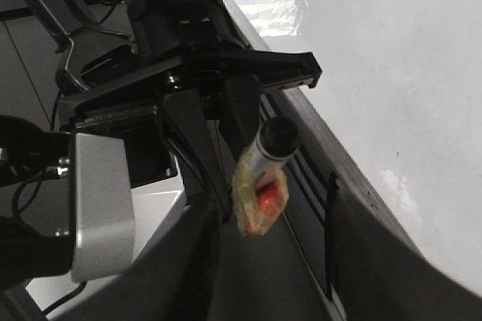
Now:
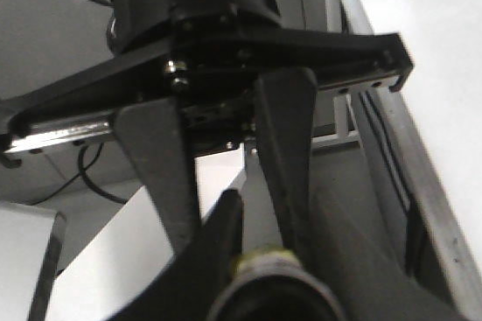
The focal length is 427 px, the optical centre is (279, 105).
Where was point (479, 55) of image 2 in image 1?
[364, 72]
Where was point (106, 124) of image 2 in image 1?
moved
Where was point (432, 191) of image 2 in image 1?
[348, 166]
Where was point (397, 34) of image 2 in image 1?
moved
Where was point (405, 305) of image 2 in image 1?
on the gripper
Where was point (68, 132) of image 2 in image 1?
moved
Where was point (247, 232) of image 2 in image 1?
on the gripper
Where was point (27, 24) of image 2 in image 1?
out of view
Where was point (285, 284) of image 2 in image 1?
on the gripper
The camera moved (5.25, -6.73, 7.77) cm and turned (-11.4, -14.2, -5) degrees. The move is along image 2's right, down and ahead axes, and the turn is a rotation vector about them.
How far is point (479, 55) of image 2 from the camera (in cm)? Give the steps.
In image 1: (364, 72)
Lens distortion: small
Corrected for the turn = (364, 72) rotated by (11.4, 14.2, 5) degrees = (495, -10)
Shift in y = -10 − 55 = -65 px
Pixels from centre = -10 − 105 = -115 px
Depth = (focal length × move down − pixels from centre × move ahead) / shift = (427 × (-6.73) − (-115) × 7.77) / (-65) = (-2873.71 − (-893.55)) / (-65) = -1980.16 / (-65) = 30.5 cm
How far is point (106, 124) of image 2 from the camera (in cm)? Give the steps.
In image 1: it moved, so can't triangulate
Depth by eye ≈ 15.3 cm
